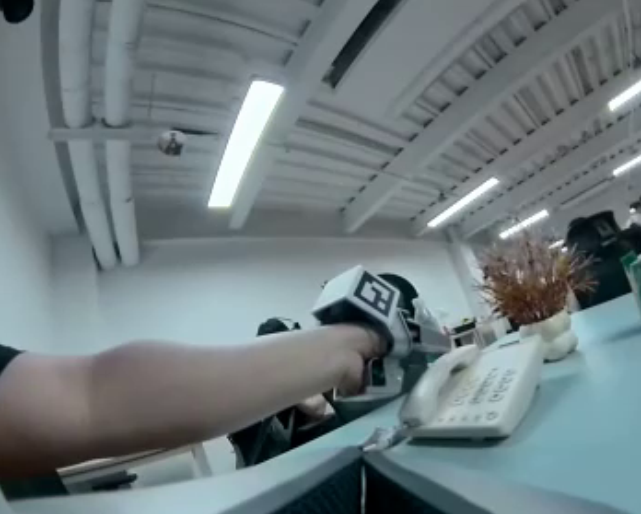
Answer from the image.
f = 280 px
depth at the spot at [547, 402]: 23 cm
closer to camera (the spot at [428, 199] vs the spot at [426, 452]): the spot at [426, 452]
greater camera distance (the spot at [496, 220], the spot at [277, 70]): the spot at [496, 220]
the spot at [203, 98] depth from viewpoint: 202 cm
the spot at [312, 185] distance to camera: 331 cm
spatial distance the spot at [428, 199] to the spot at [312, 185]: 189 cm
